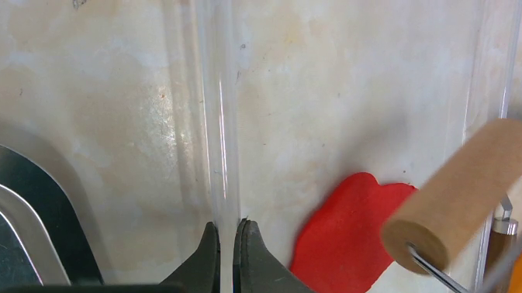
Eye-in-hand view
The lateral offset of the roller at (433, 225) from the gripper fingertips is 83 millimetres to the right.
